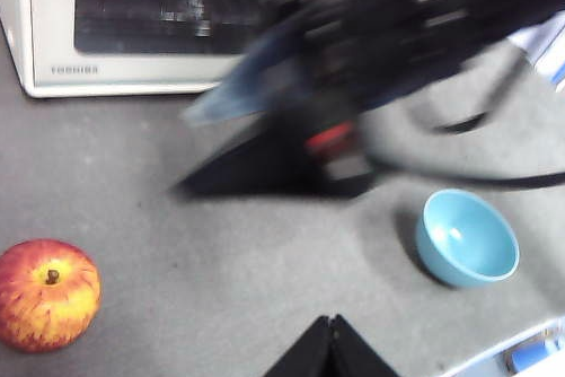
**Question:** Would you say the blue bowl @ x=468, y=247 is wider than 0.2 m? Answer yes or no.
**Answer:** no

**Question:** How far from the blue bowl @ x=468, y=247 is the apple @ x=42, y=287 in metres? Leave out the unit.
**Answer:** 0.448

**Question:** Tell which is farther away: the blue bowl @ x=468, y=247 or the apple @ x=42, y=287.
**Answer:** blue bowl

